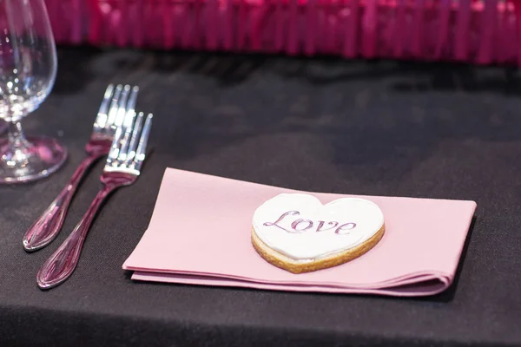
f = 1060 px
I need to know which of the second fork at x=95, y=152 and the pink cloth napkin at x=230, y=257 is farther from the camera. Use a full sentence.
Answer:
From the camera's viewpoint, the farther of the second fork at x=95, y=152 and the pink cloth napkin at x=230, y=257 is the second fork.
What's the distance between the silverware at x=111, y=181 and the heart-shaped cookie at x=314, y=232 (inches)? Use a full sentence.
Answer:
Between the silverware at x=111, y=181 and the heart-shaped cookie at x=314, y=232, the distance is 6.8 in.
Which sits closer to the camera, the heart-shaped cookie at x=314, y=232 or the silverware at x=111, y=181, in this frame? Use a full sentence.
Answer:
Out of the heart-shaped cookie at x=314, y=232 and the silverware at x=111, y=181, closest to the camera is the heart-shaped cookie.
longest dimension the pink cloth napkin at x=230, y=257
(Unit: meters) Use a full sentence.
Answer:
The maximum extent of the pink cloth napkin at x=230, y=257 is roughly 0.185 m.
